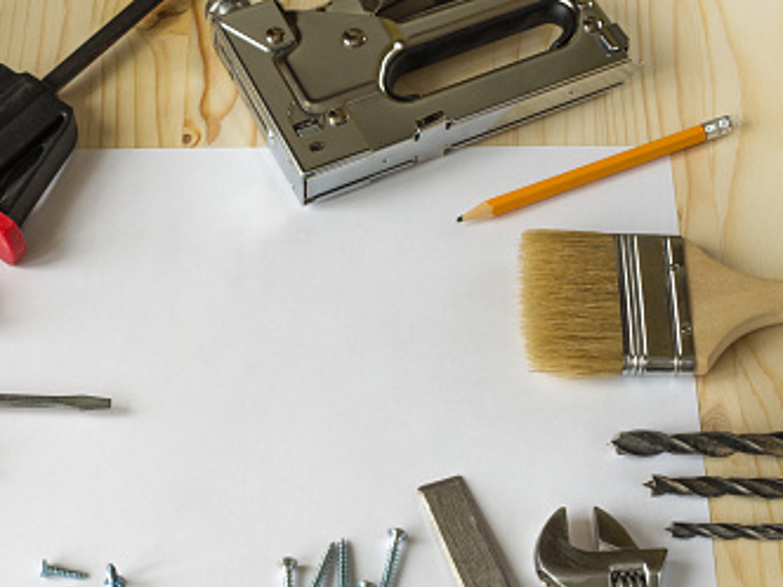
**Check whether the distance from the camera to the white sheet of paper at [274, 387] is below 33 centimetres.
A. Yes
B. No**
B

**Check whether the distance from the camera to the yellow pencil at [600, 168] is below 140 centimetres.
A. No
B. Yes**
B

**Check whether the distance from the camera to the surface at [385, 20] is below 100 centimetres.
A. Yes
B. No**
A

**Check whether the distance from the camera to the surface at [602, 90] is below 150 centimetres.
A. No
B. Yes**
B

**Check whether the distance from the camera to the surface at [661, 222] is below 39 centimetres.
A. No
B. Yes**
A

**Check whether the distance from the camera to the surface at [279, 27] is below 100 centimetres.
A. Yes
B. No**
A

